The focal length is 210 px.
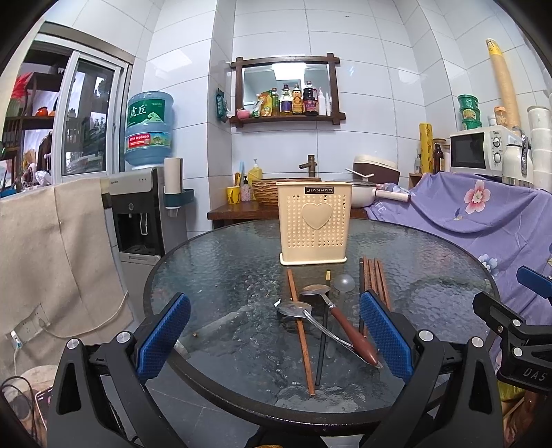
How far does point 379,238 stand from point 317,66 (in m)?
1.34

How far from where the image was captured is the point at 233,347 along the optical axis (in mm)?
206

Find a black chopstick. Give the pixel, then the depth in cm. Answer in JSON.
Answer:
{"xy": [321, 359], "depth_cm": 18.4}

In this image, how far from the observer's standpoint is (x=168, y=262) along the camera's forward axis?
1.409 feet

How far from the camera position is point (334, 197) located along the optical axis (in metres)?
0.37

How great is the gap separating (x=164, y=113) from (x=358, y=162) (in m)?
1.11

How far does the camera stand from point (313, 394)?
14.2 cm

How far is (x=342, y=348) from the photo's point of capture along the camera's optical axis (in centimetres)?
19.7

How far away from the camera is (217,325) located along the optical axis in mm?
243

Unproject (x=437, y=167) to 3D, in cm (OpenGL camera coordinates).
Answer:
(97.2, 38.6, -95.5)

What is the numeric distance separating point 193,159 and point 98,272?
2.568ft

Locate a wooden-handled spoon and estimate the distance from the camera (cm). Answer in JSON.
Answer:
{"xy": [345, 323], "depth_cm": 21.0}

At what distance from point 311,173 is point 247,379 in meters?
1.26

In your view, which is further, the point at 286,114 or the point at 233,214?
the point at 286,114

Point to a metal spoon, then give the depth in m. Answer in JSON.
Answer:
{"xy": [294, 307], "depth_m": 0.253}

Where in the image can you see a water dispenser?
(138, 213)

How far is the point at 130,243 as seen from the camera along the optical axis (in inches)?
36.56

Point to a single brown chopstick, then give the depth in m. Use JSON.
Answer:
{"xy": [300, 331], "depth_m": 0.221}

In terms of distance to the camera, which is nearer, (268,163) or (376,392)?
(376,392)

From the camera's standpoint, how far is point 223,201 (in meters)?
1.26

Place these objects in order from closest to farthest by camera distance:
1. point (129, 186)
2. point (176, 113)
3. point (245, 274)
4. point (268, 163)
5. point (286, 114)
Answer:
point (245, 274) < point (129, 186) < point (176, 113) < point (286, 114) < point (268, 163)

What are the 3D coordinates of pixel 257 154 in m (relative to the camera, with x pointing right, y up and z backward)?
(-0.125, 0.527, -1.372)

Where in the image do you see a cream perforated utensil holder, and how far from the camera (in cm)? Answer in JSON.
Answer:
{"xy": [315, 227], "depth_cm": 38.5}
